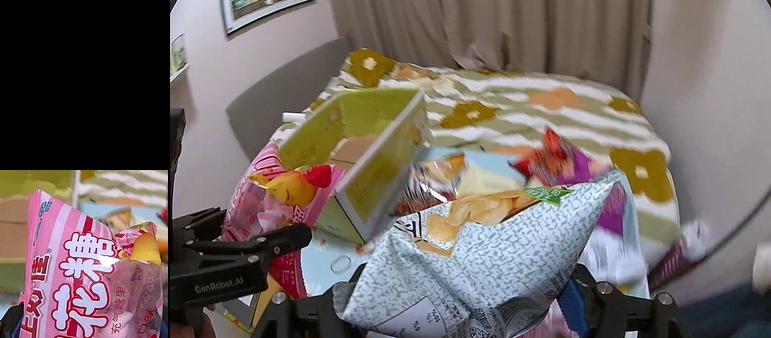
> Work out which of point (10, 181) and the pink marshmallow bag at (82, 286) is closer to the camera. Use a full sentence.
Between point (10, 181) and the pink marshmallow bag at (82, 286), the one more in the foreground is the pink marshmallow bag at (82, 286).
> depth of point (37, 239)
Roughly is fine. Use a full sentence.
The distance between the lens and point (37, 239) is 9 centimeters.
> Can you tell if point (75, 272) is more than 5.2 centimeters away from the camera? (Y/N)
Y.
> I want to know how far point (97, 234) is from the camera. Roughly is fine. Use a full sentence.
The z-distance from the camera to point (97, 234) is 9 centimeters.
> Range to point (85, 331)? Roughly is fine. Use a full sentence.
The estimated depth of point (85, 331) from the camera is 8 centimeters.
> Is point (110, 330) at less than 14 centimeters from the camera? (Y/N)
Y.
> Judging from the image, how far is the pink marshmallow bag at (82, 286) from point (62, 172)? Roughly is fine. Use a full sentence.
Point (62, 172) lies at a distance from the pink marshmallow bag at (82, 286) of about 41 centimeters.
